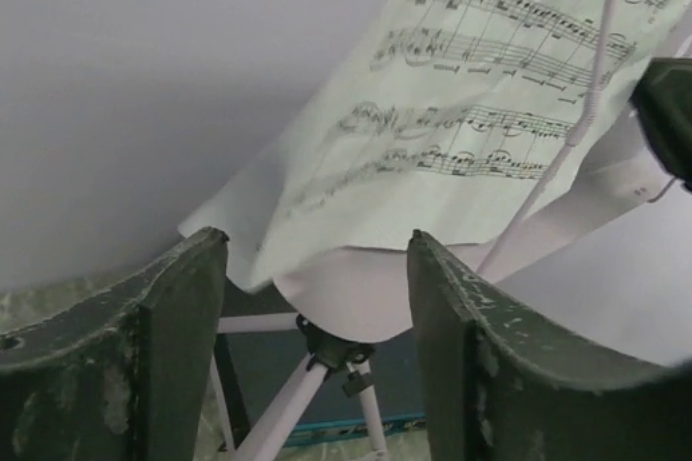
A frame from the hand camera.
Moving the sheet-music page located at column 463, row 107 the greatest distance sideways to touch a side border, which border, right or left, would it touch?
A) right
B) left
B)
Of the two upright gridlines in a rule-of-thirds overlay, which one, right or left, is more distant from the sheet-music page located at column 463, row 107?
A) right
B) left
B)
